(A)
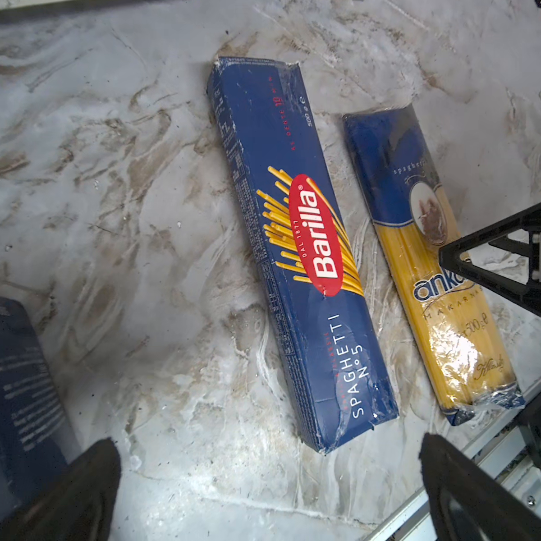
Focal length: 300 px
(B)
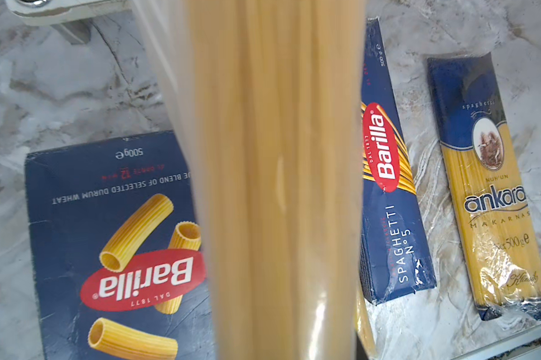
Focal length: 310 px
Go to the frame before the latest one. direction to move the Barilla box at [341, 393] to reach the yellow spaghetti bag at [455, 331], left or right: right
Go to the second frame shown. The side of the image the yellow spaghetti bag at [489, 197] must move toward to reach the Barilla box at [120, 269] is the left.
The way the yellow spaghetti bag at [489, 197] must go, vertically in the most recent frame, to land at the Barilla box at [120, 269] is down.
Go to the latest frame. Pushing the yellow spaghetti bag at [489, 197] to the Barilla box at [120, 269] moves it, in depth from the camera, closer
